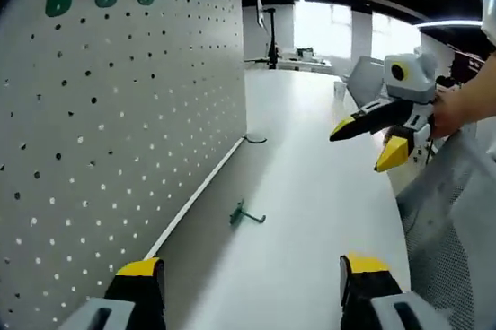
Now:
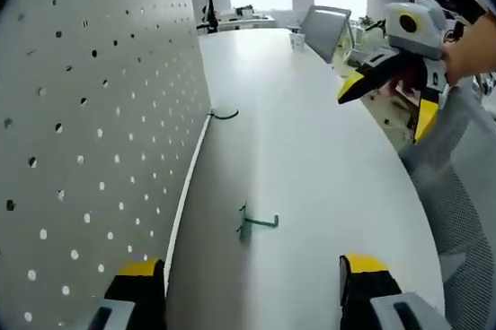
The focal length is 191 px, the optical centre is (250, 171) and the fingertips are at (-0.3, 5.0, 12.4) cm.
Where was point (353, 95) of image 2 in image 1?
[344, 135]
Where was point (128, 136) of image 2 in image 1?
[162, 135]
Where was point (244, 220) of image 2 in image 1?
[238, 211]
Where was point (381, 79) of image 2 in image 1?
[374, 124]
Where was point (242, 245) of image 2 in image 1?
[230, 227]
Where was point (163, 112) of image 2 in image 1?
[202, 123]
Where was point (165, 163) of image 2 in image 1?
[187, 166]
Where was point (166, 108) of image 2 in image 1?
[205, 121]
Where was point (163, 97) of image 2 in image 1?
[205, 112]
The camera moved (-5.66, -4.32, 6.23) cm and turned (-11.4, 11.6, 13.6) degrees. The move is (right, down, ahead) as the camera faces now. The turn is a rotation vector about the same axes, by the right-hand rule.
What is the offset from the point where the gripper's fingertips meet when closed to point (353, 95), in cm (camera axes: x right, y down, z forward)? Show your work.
Same point in image 1: (344, 135)
Lens distortion: too large to triangulate
Depth ≈ 18.2 cm
Right of the camera ≈ 11.8 cm
Down from the camera ≈ -8.7 cm
Offset = (right, down, depth) - fingertips = (11.8, -8.7, 18.2) - (-0.3, 5.0, 12.4) = (12.1, -13.7, 5.8) cm
Is that point where the fingertips would close? no
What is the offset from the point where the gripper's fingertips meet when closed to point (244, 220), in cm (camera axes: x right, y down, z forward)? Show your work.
Same point in image 1: (238, 211)
Lens distortion: small
Without the rotation = (238, 211) rotated by (11.4, -11.6, -13.6) degrees = (205, 180)
Shift in y = 180 - 220 = -40 px
Pixels from centre = 180 - 171 = 9 px
Depth = (focal length × move down - pixels from centre × move ahead) / shift = (191 × (-4.32) - 9 × 6.23) / (-40) = (-825.12 - 56.07) / (-40) = -881.19 / (-40) = 22.0 cm
Right of the camera ≈ -0.7 cm
Down from the camera ≈ 5.8 cm
Offset = (right, down, depth) - fingertips = (-0.7, 5.8, 22.0) - (-0.3, 5.0, 12.4) = (-0.4, 0.8, 9.6) cm
Is that point where the fingertips would close? no
